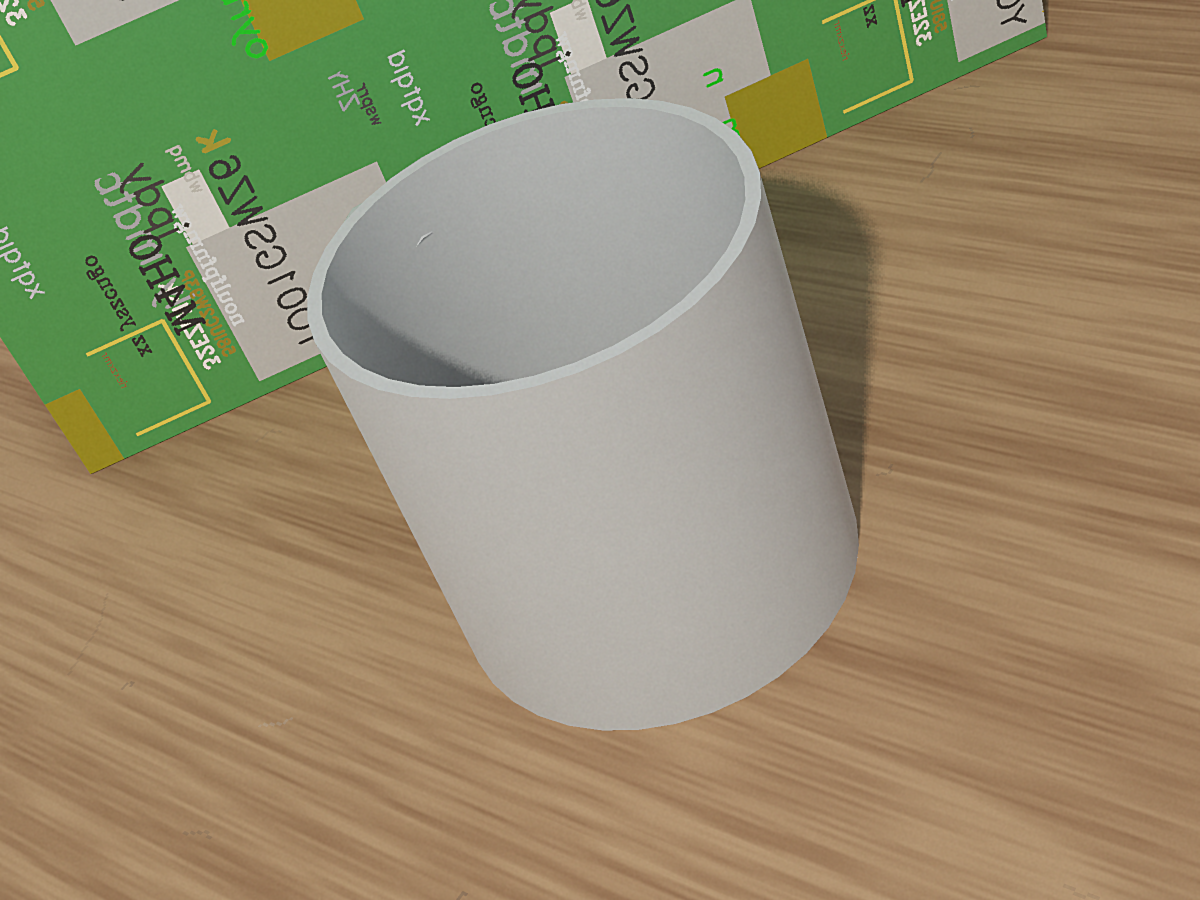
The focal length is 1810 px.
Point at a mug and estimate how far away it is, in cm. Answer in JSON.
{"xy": [620, 463], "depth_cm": 32.8}
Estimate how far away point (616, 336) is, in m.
0.419
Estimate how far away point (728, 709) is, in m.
0.374
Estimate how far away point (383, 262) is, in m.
0.379
